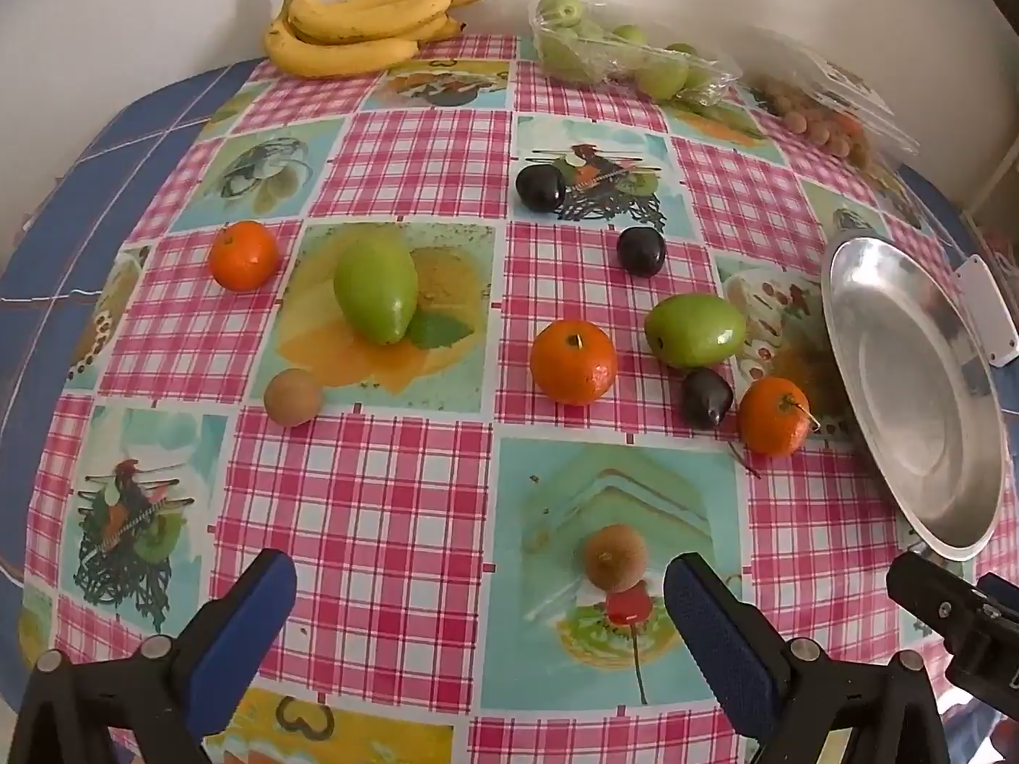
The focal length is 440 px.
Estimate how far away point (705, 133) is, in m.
0.277
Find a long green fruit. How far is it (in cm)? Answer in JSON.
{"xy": [377, 288], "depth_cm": 18.7}
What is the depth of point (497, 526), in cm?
17.9
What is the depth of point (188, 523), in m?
0.178
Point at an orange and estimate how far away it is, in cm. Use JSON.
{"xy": [773, 417], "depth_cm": 16.6}
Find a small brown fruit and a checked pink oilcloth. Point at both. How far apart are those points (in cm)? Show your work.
Small brown fruit: at (292, 398), depth ~ 17.9 cm
Checked pink oilcloth: at (360, 492), depth ~ 18.4 cm
Offset across the image ~ 5.0 cm
Depth offset = 18.4 - 17.9 = 0.5 cm
Total distance = sqrt(offset across the image**2 + depth offset**2) = sqrt(5.0**2 + 0.5**2) = 5.0 cm
